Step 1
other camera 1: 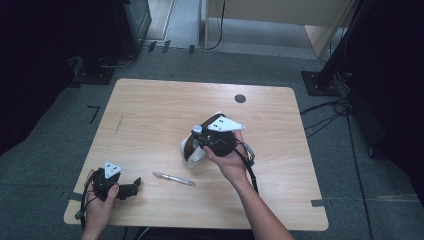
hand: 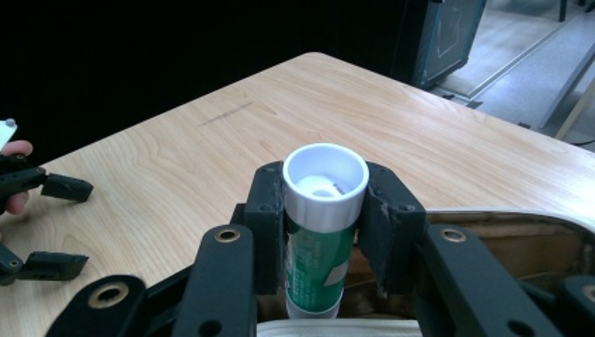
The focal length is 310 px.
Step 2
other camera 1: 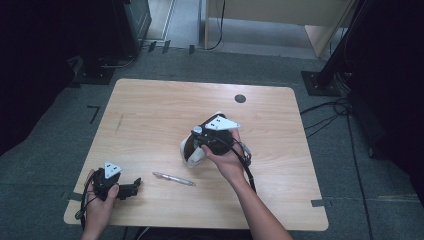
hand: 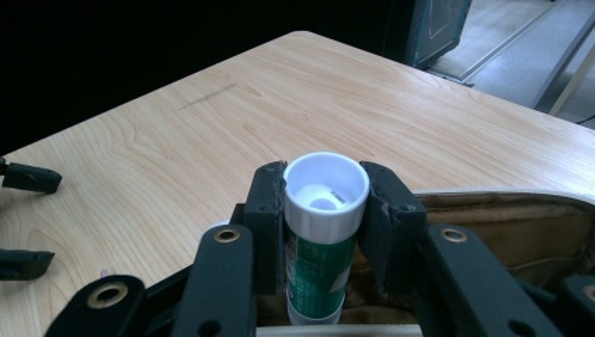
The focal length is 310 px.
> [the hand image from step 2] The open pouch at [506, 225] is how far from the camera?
approximately 14.1 cm
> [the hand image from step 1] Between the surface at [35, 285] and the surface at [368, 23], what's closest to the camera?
the surface at [35, 285]
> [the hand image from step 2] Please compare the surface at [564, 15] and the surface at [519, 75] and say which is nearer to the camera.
the surface at [519, 75]
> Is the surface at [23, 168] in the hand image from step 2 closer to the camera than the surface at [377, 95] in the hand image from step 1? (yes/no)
yes
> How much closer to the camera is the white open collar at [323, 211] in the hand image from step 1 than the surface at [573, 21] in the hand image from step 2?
194.9 cm
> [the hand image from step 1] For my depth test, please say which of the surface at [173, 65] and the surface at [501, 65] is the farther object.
the surface at [501, 65]
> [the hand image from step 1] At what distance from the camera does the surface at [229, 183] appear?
approximately 33.1 cm
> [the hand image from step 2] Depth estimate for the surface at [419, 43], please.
approximately 147.4 cm
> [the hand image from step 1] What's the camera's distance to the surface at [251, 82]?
approximately 50.5 cm
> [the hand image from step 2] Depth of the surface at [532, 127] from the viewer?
approximately 32.9 cm
